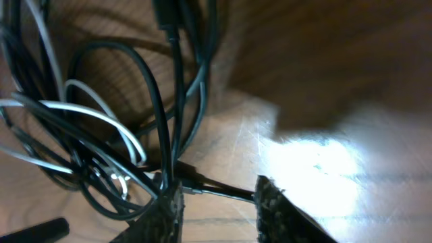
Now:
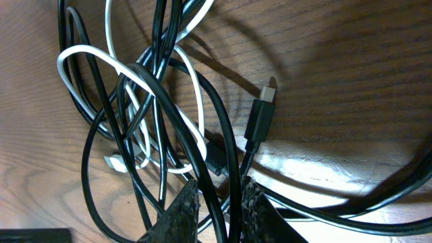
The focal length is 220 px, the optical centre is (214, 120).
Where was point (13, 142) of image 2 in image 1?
out of view
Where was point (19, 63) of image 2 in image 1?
out of view
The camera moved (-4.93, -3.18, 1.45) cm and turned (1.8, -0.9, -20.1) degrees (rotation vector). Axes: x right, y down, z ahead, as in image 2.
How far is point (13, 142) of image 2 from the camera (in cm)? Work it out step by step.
Match in image 1: out of view, so can't triangulate
Estimated depth ≈ 31.1 cm
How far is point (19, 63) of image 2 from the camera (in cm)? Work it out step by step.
Match in image 1: out of view, so can't triangulate
Estimated depth ≈ 24.6 cm
